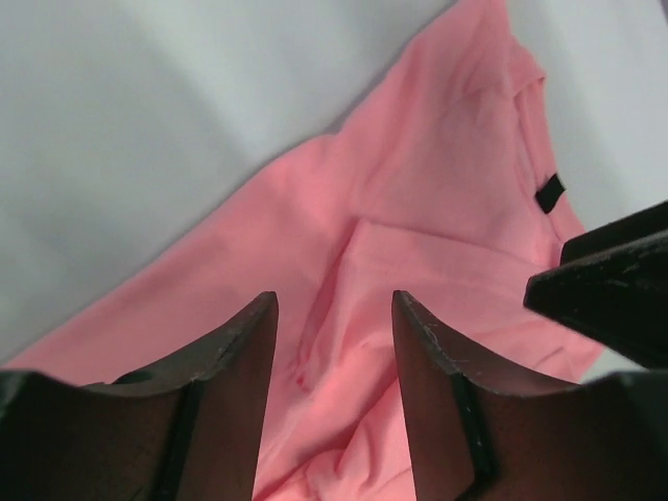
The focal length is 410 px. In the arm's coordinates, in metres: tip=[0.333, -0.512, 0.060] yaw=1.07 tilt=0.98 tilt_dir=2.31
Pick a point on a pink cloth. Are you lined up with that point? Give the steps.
Pink cloth: at (411, 200)
Where the gripper would land if lowered straight down: (294, 294)
Error right in the image: about 0.064 m
Error up in the image: about 0.046 m
Image right, in the arm's axes = (cos(yaw), sin(yaw)) = (cos(1.07), sin(1.07)) = (0.480, 0.877)
Image up, in the arm's axes = (-sin(yaw), cos(yaw)) = (-0.877, 0.480)
Move = error right * image right + error up * image up = 0.064 * (0.480, 0.877) + 0.046 * (-0.877, 0.480) = (-0.010, 0.078) m
Goal = tip + move = (0.333, -0.512) + (-0.010, 0.078) = (0.323, -0.434) m
Distance to move = sqrt((-0.010)^2 + 0.078^2) = 0.079 m
Lined up (within 0.02 m)? 0.079 >= 0.02, so no
